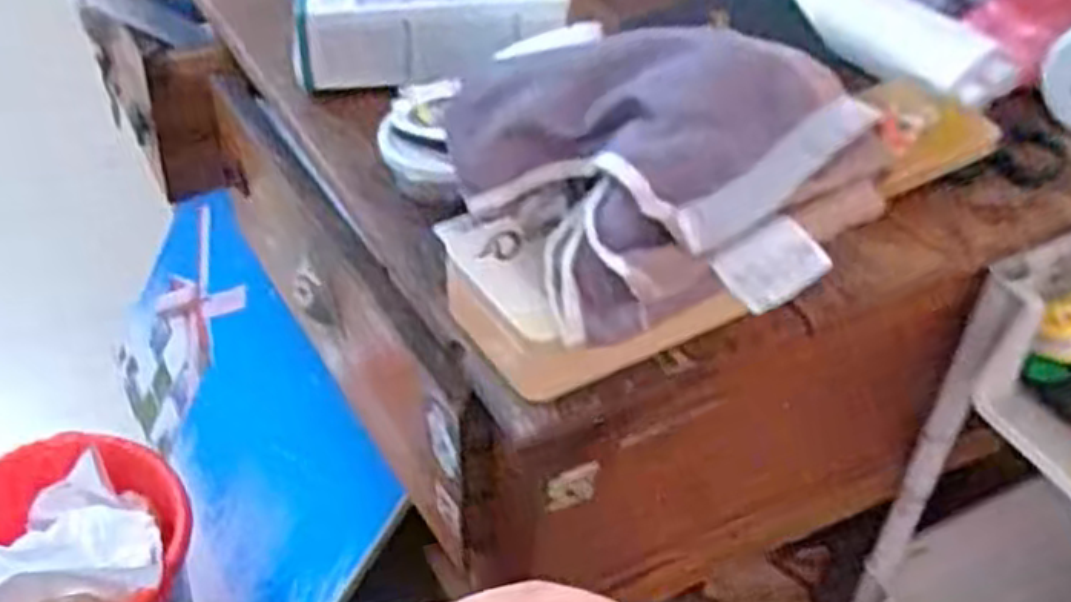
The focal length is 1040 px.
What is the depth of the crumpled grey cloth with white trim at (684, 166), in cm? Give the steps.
Edge pixels: (553, 334), (866, 104)
Actual span ≈ 14.5 cm
Span in the image = √((866 − 553)² + (334 − 104)²) = 388 px
Distance = focal length × actual span / span in the image = 1040 × 14.5 / 388 = 38.9 cm
